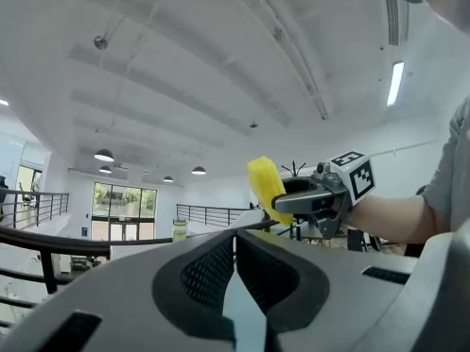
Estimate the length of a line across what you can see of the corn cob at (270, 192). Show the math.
Actual size ≈ 4.6 cm
Edges: (256, 197), (284, 188)
Apparent size = sqrt((284 - 256)^2 + (197 - 188)^2) = 29 px
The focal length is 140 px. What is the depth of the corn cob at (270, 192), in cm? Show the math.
Depth = focal length * actual size / apparent size = 140 * 4.6 / 29 = 22.2 cm
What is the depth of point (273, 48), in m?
2.021
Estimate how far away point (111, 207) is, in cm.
543.6
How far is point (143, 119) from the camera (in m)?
3.735
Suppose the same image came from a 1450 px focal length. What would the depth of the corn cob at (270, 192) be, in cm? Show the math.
Depth = focal length * actual size / apparent size = 1450 * 4.6 / 29 = 230.0 cm
